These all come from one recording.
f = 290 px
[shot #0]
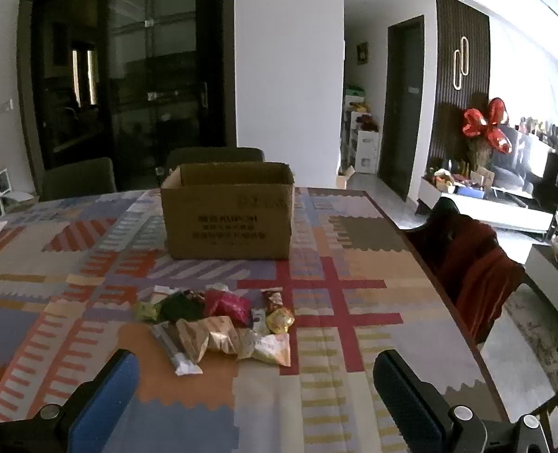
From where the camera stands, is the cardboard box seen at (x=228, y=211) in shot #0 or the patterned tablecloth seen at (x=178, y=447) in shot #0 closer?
patterned tablecloth

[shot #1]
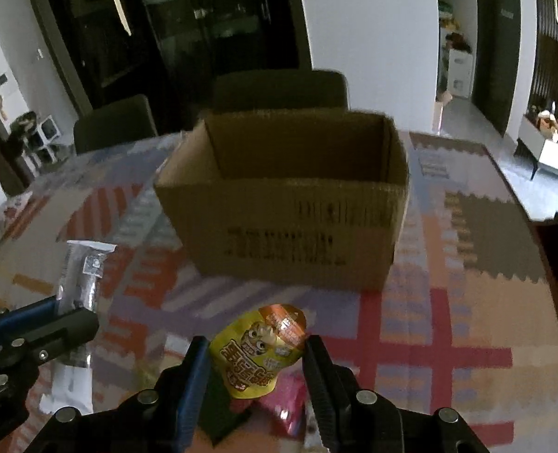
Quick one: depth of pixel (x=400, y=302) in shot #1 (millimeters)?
299

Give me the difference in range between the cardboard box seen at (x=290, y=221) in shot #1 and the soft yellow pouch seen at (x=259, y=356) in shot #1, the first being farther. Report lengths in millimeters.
147

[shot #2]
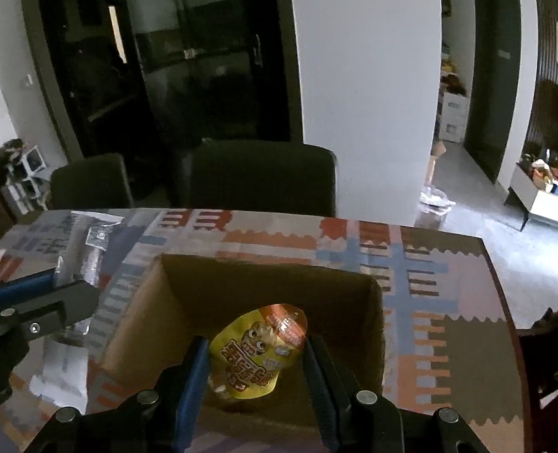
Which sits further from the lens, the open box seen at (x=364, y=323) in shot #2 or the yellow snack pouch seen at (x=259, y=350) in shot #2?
open box

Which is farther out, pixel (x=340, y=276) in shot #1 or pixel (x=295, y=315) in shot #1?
pixel (x=340, y=276) in shot #1

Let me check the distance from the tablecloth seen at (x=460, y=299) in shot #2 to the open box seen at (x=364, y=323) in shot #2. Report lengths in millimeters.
244

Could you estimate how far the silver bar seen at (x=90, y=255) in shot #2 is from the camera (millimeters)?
122

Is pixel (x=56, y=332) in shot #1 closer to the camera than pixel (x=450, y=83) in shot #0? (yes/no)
Yes.

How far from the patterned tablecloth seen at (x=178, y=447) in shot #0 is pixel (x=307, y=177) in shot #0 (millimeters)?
1637

